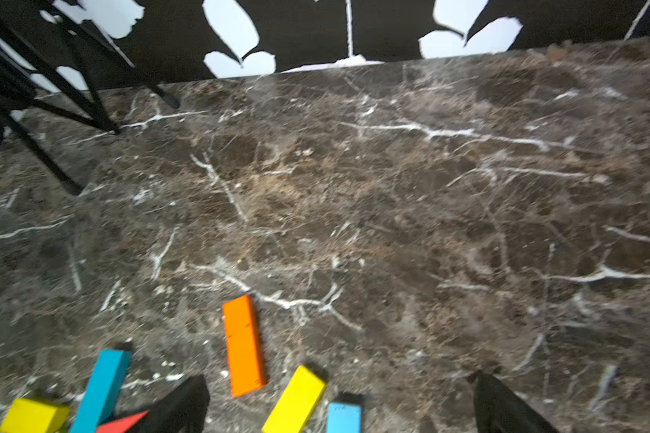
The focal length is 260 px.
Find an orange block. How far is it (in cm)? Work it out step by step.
Pixel: (240, 324)
Endpoints: (227, 347), (259, 343)
Size in the image = sqrt((259 - 227)**2 + (347 - 343)**2) = 32 px
Actual size ~ 3.4 cm
Distance from the camera = focal length * actual size / size in the image = 260 * 3.4 / 32 = 27.6 cm
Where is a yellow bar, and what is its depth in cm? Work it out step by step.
Pixel: (288, 419)
Endpoints: (278, 400), (307, 418)
Size in the image = sqrt((307 - 278)**2 + (418 - 400)**2) = 34 px
Actual size ~ 3.1 cm
Distance from the camera = focal length * actual size / size in the image = 260 * 3.1 / 34 = 23.7 cm
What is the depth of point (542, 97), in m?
0.35
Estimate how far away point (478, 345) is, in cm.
24.7
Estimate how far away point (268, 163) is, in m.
0.38
